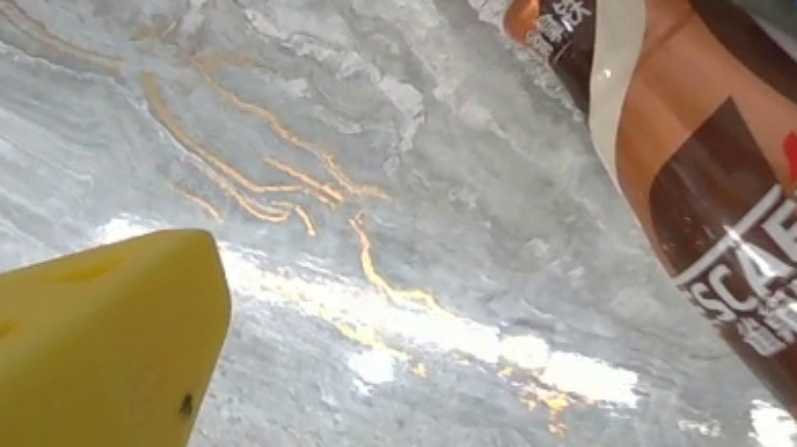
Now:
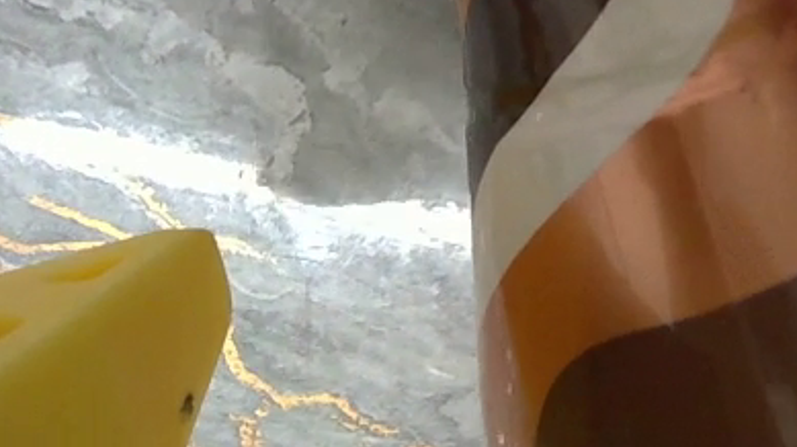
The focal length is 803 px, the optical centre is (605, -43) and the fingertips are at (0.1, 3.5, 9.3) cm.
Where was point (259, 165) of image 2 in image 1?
[393, 142]
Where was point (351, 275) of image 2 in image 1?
[439, 213]
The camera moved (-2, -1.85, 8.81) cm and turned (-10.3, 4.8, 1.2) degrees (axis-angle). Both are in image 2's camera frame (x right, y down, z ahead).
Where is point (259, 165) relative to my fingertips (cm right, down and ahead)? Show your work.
Match in image 1: (393, 142)
Lens distortion: small
Without the rotation = (393, 142) rotated by (10.3, -4.8, -1.2) degrees = (328, 2)
Parallax in y = 2 - 165 = -163 px
Pixels from centre = 2 - (-43) = 45 px
Depth = (focal length × move down - pixels from centre × move ahead) / parallax = (803 × (-1.85) - 45 × 8.81) / (-163) = (-1485.55 - 396.45) / (-163) = -1882 / (-163) = 11.5 cm
Right of the camera = (x - centre x) × depth / focal length = (259 - 605) × 11.5 / 803 = -5.0 cm
Down from the camera = (y - centre y) × depth / focal length = (165 - (-43)) × 11.5 / 803 = 3.0 cm
From the fingertips = (right, down, depth) - fingertips = (-5.0, 3.0, 11.5) - (0.1, 3.5, 9.3) = (-5.1, -0.5, 2.2) cm
Between the fingers? no
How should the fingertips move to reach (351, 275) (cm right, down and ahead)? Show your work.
Match in image 1: (439, 213)
Lens distortion: small
Without the rotation = (439, 213) rotated by (10.3, -4.8, -1.2) degrees = (379, 69)
Parallax in y = 69 - 275 = -206 px
Pixels from centre = 69 - (-43) = 112 px
Depth = (focal length × move down - pixels from centre × move ahead) / parallax = (803 × (-1.85) - 112 × 8.81) / (-206) = (-1485.55 - 986.72) / (-206) = -2472.27 / (-206) = 12.0 cm
Right of the camera = (x - centre x) × depth / focal length = (351 - 605) × 12.0 / 803 = -3.8 cm
Down from the camera = (y - centre y) × depth / focal length = (275 - (-43)) × 12.0 / 803 = 4.8 cm
From the fingertips = (right, down, depth) - fingertips = (-3.8, 4.8, 12.0) - (0.1, 3.5, 9.3) = (-3.9, 1.3, 2.7) cm
Between the fingers? no
